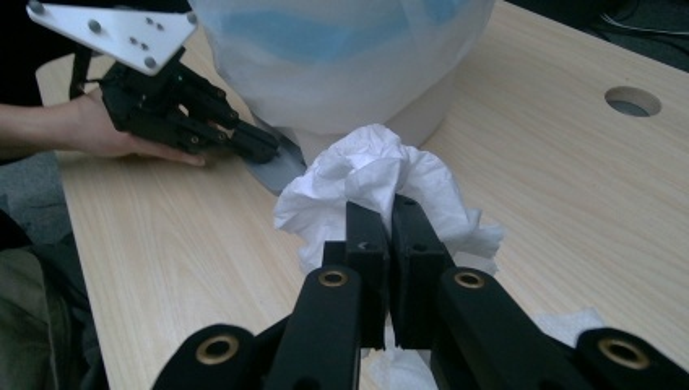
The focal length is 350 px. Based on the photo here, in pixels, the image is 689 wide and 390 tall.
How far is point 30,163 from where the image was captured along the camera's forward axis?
1354mm

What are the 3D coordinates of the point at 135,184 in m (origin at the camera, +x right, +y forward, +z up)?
(-0.204, 0.345, 0.010)

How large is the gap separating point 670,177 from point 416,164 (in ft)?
1.006

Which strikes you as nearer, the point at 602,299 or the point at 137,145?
the point at 602,299

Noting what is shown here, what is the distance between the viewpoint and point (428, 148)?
34.0 cm

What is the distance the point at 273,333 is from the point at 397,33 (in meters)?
0.176

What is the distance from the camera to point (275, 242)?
291 millimetres

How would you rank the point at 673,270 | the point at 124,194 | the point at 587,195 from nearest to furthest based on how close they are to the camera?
1. the point at 673,270
2. the point at 587,195
3. the point at 124,194

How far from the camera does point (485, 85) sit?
15.36 inches

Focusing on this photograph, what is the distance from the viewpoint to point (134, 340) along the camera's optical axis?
0.823ft

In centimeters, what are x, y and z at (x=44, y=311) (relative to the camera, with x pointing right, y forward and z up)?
(-29.9, 35.0, -11.6)

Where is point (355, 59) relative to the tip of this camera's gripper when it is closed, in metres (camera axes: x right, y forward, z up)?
(-0.003, 0.087, 0.083)

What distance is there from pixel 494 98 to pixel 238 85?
0.271m

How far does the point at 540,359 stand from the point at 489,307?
0.012 meters

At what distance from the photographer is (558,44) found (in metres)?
0.428

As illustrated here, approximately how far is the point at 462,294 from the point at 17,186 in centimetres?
173.5

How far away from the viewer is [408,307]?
76mm

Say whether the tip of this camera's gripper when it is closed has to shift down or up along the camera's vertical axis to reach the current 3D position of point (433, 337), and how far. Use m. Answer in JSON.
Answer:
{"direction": "down", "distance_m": 0.025}

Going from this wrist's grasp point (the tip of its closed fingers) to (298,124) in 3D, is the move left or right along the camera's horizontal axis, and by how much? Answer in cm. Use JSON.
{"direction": "left", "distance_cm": 4.1}

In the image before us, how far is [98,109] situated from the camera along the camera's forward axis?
29.2 centimetres

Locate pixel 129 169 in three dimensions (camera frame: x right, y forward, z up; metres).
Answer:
(-0.219, 0.358, 0.025)

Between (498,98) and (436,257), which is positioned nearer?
(436,257)

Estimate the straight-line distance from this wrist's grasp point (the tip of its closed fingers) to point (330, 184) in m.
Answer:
0.018

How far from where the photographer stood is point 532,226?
28.0 cm

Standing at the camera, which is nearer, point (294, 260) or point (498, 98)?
point (294, 260)

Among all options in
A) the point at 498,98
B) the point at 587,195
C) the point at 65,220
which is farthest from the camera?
the point at 65,220

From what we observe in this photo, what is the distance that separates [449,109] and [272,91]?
0.213 m
